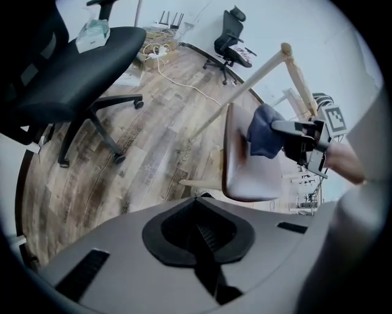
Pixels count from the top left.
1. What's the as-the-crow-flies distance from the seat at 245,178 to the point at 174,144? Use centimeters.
49.5 cm
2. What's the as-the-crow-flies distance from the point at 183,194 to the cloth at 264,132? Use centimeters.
53.2 cm
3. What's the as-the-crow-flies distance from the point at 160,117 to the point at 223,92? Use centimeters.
100.0 cm
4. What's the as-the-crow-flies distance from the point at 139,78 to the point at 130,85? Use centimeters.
11.8 cm
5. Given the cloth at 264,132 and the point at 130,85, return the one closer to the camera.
the cloth at 264,132
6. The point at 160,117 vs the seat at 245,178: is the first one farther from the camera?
yep
